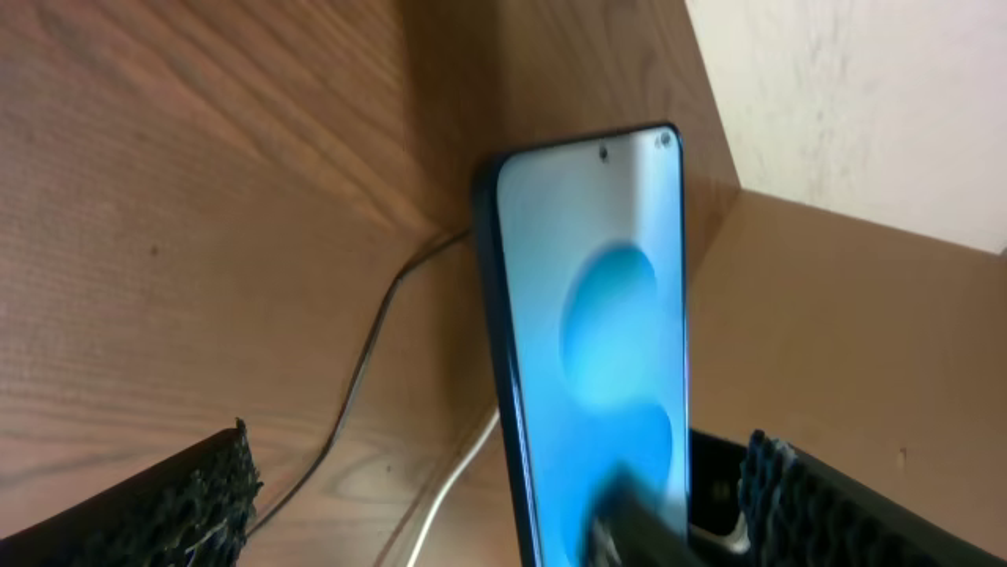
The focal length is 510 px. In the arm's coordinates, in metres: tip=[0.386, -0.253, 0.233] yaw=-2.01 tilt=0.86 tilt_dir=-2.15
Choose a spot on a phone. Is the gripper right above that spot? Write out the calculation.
Phone: at (578, 222)
Spot straight below the gripper: (104, 167)
Error right in the picture: about 0.045 m
Error up in the picture: about 0.028 m, after correcting for the viewing angle (in raw pixels, the point is below the landing spot)
Picture right, in the arm's axes = (cos(yaw), sin(yaw)) = (cos(-2.01), sin(-2.01)) = (-0.425, -0.905)
Picture up, in the arm's axes = (-sin(yaw), cos(yaw)) = (0.905, -0.425)
Move = error right * picture right + error up * picture up = 0.045 * (-0.425, -0.905) + 0.028 * (0.905, -0.425) = (0.006, -0.053) m
Goal = tip + move = (0.386, -0.253) + (0.006, -0.053) = (0.392, -0.306) m
Length of the move = sqrt(0.006^2 + (-0.053)^2) = 0.053 m
Lined up (within 0.02 m)? 0.053 >= 0.02, so no
